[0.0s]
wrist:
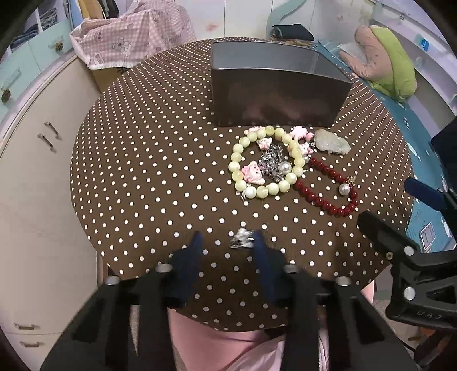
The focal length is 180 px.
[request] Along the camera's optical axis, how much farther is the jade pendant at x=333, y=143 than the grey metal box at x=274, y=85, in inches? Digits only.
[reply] 1.0
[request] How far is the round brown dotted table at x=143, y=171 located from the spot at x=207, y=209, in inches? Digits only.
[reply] 3.0
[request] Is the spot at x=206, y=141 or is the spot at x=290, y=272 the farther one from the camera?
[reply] spot at x=206, y=141
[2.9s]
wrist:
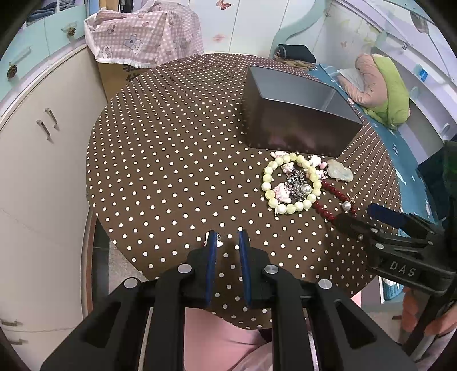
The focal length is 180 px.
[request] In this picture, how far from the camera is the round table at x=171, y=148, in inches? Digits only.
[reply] 7.4
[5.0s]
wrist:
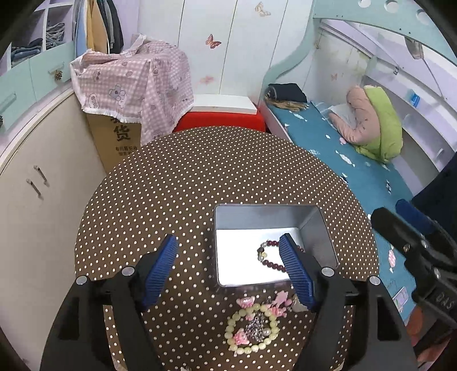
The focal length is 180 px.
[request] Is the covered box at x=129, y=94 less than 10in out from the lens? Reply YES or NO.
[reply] NO
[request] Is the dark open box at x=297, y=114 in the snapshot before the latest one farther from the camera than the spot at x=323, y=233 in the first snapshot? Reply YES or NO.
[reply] YES
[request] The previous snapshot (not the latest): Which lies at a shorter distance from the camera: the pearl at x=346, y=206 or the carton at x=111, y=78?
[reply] pearl
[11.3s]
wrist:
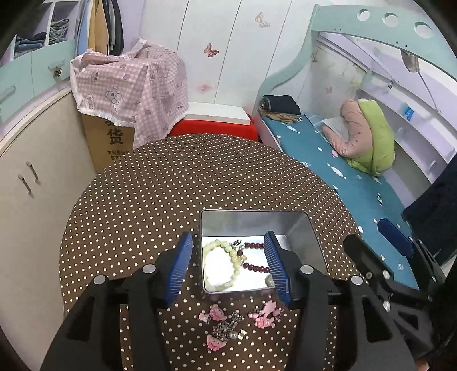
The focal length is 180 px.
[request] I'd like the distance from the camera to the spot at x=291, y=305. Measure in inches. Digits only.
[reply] 2.4
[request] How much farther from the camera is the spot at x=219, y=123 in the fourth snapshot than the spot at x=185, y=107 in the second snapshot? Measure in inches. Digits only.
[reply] 40.7
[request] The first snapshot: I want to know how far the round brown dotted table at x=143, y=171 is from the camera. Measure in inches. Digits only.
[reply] 6.2
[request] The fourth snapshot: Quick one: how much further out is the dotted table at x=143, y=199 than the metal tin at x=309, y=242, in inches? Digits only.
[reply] 2.3
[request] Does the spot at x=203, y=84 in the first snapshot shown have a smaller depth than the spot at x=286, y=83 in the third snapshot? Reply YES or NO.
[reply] YES
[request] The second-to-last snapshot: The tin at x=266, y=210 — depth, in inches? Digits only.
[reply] 8.7
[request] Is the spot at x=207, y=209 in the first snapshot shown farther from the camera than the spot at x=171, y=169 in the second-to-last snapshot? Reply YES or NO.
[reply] NO
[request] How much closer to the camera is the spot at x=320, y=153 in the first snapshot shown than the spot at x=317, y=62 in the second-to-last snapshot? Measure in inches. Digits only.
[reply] 40.3
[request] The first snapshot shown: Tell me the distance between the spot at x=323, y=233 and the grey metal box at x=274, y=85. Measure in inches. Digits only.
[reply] 5.4
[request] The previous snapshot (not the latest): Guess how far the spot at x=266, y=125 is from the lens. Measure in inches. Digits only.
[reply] 55.9
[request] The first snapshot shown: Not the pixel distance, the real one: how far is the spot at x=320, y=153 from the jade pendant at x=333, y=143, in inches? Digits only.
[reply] 0.8
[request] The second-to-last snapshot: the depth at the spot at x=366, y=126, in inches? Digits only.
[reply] 38.6
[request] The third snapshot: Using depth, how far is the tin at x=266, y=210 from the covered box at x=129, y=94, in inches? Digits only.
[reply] 31.5
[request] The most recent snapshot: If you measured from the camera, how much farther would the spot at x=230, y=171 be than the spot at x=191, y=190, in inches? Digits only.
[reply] 2.1
